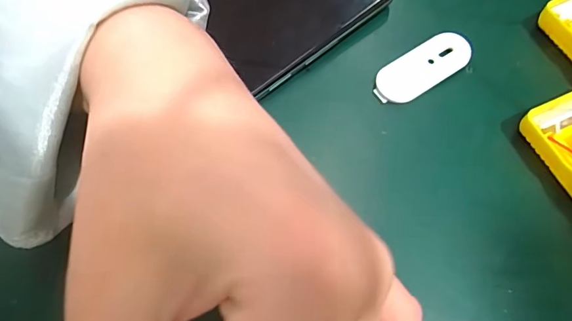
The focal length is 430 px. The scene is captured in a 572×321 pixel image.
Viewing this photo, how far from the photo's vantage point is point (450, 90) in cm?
19.3

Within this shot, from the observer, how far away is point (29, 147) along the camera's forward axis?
0.372ft

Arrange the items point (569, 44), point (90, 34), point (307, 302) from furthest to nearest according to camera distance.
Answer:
point (569, 44), point (90, 34), point (307, 302)

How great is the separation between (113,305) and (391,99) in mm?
148

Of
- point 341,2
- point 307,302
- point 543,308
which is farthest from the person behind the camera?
point 341,2

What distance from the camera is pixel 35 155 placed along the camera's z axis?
114 mm

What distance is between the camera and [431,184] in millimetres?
181

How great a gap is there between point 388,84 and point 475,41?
0.171 feet

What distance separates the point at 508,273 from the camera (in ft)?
0.54

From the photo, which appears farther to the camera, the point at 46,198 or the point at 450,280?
the point at 450,280

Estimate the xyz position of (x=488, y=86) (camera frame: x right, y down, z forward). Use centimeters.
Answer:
(9.3, -3.4, 19.8)

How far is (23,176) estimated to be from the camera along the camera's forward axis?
118 mm

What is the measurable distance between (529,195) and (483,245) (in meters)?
0.03

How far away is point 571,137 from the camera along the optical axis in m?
0.18

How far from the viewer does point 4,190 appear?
4.85 inches

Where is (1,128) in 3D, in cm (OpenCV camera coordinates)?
(-7.7, -0.9, 11.6)

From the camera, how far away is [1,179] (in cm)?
12.1

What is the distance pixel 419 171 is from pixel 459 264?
41 millimetres

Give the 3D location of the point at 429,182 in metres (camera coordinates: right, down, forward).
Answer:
(0.061, 0.009, 0.181)

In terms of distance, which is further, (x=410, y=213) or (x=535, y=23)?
(x=535, y=23)

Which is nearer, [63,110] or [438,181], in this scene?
[63,110]

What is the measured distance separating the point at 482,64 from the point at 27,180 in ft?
0.62
